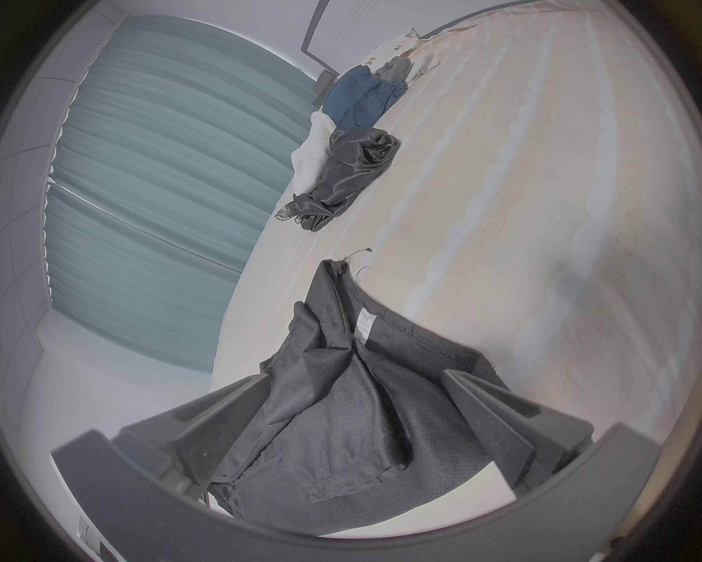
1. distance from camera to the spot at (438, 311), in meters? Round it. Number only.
0.11
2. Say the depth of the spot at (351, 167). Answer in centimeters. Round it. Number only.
23
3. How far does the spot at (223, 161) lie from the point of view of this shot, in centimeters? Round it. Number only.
110
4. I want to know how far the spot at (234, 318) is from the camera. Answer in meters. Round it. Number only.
0.80
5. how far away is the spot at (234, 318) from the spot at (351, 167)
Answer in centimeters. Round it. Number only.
85
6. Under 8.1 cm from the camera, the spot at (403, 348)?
no
